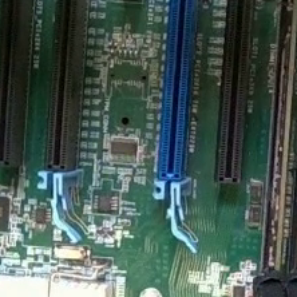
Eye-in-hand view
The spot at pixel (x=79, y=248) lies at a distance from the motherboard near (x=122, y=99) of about 0.058 m.
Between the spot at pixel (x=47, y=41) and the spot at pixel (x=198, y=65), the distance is 0.057 m.
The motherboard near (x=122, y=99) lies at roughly 0.202 m from the camera.
